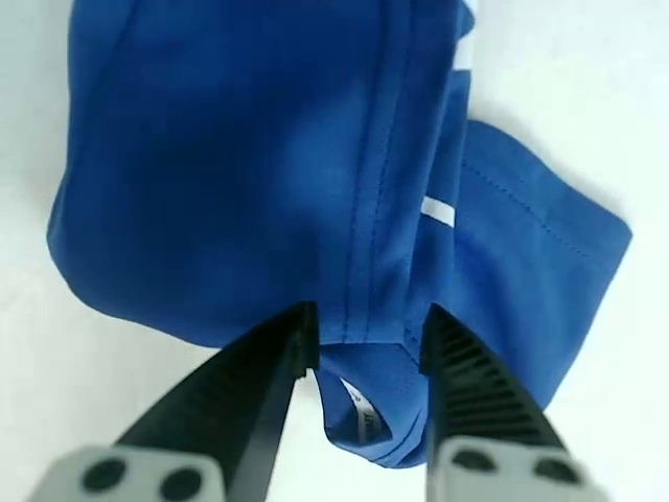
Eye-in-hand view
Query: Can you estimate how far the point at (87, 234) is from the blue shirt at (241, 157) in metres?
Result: 0.053 metres
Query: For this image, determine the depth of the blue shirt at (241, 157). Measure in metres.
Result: 0.140 metres
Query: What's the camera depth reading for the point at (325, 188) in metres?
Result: 0.141 metres
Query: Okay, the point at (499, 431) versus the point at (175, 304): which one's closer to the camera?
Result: the point at (499, 431)
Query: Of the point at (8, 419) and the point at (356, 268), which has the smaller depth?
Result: the point at (356, 268)
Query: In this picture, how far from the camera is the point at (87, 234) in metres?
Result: 0.144 metres
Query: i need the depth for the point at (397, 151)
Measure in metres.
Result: 0.138 metres
